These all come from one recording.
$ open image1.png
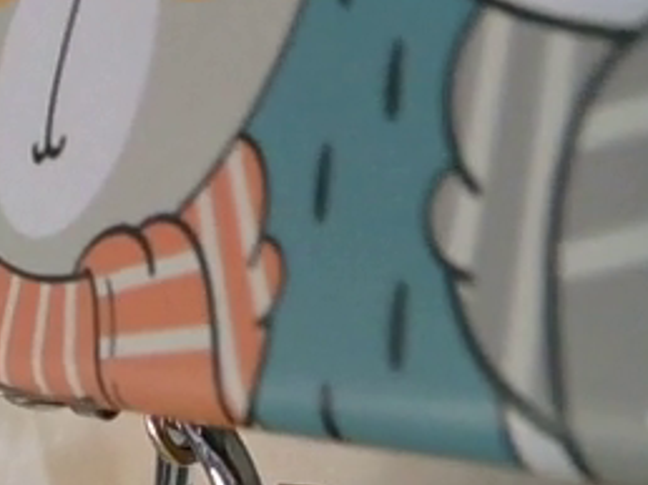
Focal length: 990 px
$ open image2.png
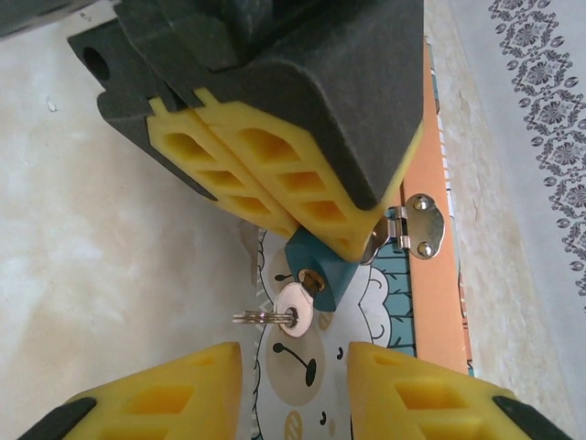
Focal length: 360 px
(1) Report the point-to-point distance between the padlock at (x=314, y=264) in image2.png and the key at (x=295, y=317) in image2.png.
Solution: Somewhere around 0.6 inches.
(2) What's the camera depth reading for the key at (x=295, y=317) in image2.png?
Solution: 3.6 inches.
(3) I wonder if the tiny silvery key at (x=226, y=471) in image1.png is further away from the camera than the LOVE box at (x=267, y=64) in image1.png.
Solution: Yes.
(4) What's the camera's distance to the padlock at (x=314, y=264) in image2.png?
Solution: 3.8 inches from the camera.
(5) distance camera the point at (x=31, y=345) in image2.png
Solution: Close to 5.6 inches.
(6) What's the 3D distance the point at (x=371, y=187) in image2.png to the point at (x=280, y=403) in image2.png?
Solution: roughly 3.8 inches
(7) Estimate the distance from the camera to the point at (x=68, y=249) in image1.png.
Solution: 2.4 inches, roughly.
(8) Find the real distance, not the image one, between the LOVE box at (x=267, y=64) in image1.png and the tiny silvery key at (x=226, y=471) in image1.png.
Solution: About 2.2 inches apart.
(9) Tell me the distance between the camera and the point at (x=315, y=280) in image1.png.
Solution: Close to 1.8 inches.
